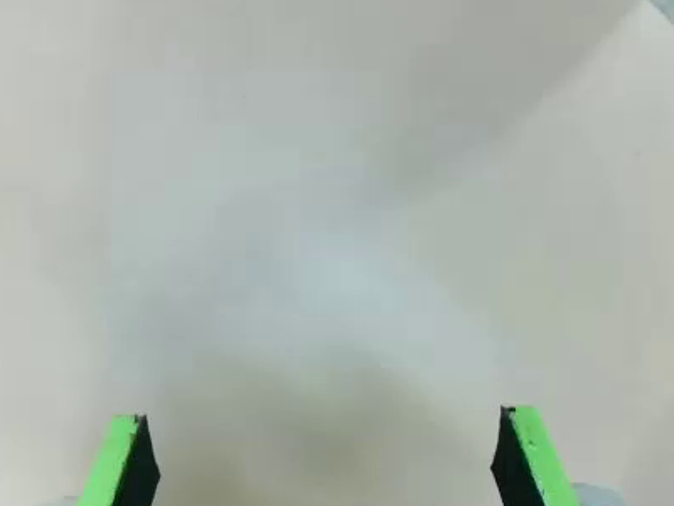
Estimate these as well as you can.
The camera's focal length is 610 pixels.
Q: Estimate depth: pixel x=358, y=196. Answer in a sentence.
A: It's about 26.1 centimetres away.
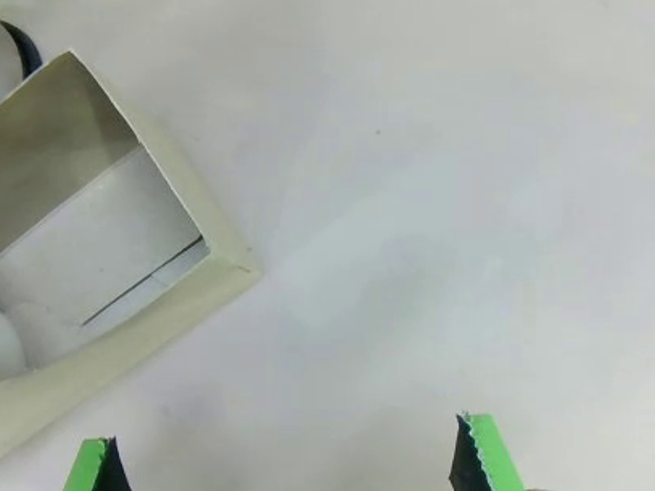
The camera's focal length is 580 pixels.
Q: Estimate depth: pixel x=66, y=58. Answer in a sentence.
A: It's about 17.0 centimetres away.
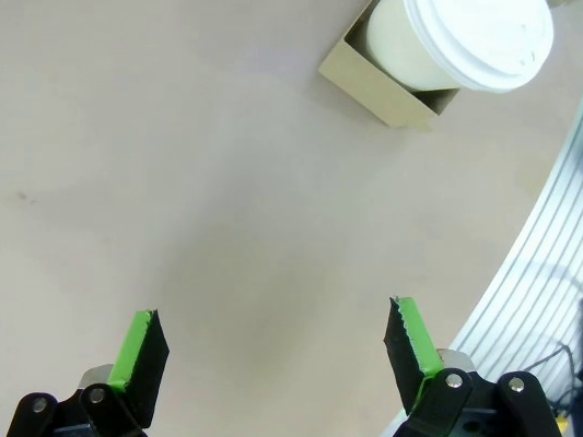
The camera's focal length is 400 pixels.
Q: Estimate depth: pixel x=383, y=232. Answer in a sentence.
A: It's about 34.8 centimetres away.
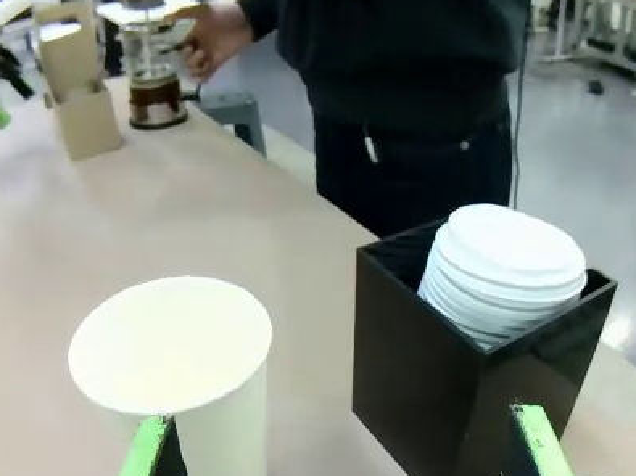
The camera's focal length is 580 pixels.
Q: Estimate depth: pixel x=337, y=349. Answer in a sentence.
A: It's about 47.1 centimetres away.
